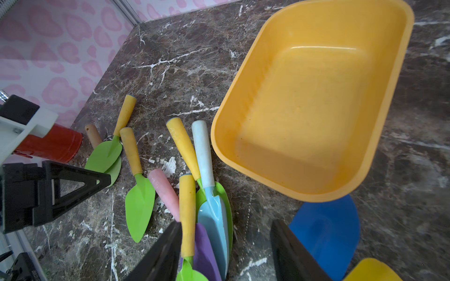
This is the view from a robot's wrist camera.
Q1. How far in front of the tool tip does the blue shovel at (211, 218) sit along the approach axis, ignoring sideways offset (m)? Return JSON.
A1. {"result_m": 0.090}

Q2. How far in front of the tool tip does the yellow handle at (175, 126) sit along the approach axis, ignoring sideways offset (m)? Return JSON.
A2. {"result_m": 0.170}

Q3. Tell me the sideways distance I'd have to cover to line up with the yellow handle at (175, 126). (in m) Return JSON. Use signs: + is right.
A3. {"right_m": -0.077}

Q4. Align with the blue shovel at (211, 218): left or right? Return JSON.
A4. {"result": "left"}

